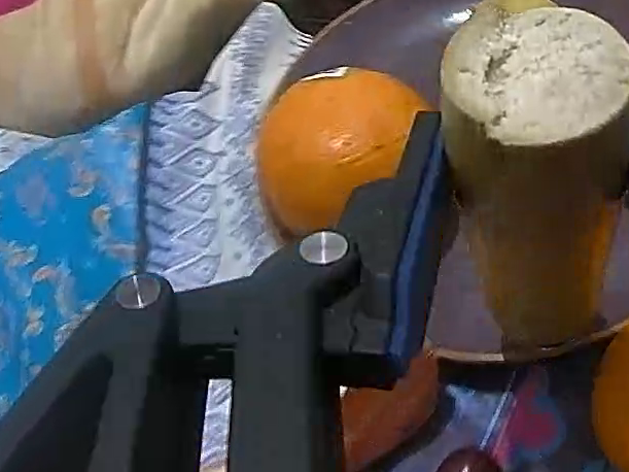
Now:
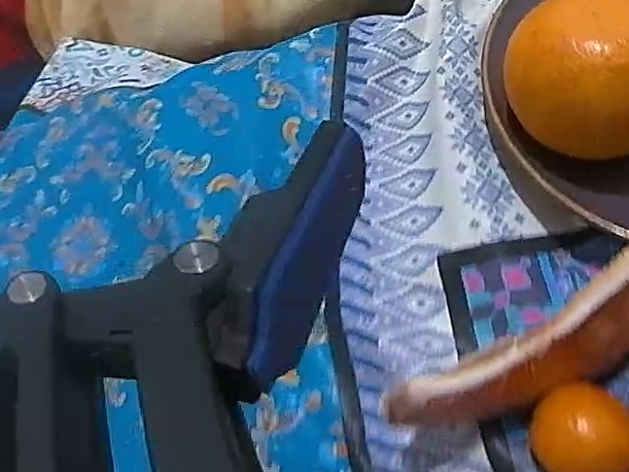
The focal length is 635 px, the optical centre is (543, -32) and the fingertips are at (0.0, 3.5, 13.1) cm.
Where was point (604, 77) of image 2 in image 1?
[334, 171]
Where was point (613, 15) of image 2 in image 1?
[347, 104]
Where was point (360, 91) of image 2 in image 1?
[159, 175]
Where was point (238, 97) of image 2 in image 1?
[56, 186]
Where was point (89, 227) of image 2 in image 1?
out of view
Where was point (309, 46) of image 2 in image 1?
[118, 130]
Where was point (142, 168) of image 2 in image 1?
out of view
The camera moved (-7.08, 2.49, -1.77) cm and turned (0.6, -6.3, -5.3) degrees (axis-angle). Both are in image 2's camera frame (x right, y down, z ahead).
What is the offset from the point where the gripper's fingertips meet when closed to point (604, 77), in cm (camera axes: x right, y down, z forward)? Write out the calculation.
Same point in image 1: (334, 171)
Lens distortion: too large to triangulate
Depth by eye: about 20.7 cm
Right of the camera = (x - centre x) * depth / focal length = (604 - 543) * 20.7 / 635 = 2.0 cm
Down from the camera = (y - centre y) * depth / focal length = (77 - (-32)) * 20.7 / 635 = 3.6 cm
Offset = (right, down, depth) - fingertips = (2.0, 3.6, 20.7) - (0.0, 3.5, 13.1) = (2.0, 0.1, 7.6) cm
If I closed now, would that point be between the fingertips? no
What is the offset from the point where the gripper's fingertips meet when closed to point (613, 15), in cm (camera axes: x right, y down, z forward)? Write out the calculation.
Same point in image 1: (347, 104)
Lens distortion: small
Corrected for the turn = (347, 104) rotated by (-0.6, 6.3, 5.3) degrees = (409, 92)
Parallax in x = 409 - 613 = -204 px
Pixels from centre = 409 - 543 = -134 px
Depth = (focal length * move right - pixels from centre * move ahead) / parallax = (635 * (-7.08) - (-134) * (-1.77)) / (-204) = (-4495.8 - 237.18) / (-204) = -4732.98 / (-204) = 23.2 cm
Right of the camera = (x - centre x) * depth / focal length = (613 - 543) * 23.2 / 635 = 2.6 cm
Down from the camera = (y - centre y) * depth / focal length = (15 - (-32)) * 23.2 / 635 = 1.7 cm
Offset = (right, down, depth) - fingertips = (2.6, 1.7, 23.2) - (0.0, 3.5, 13.1) = (2.6, -1.8, 10.1) cm
If I closed now, would that point be between the fingertips? no
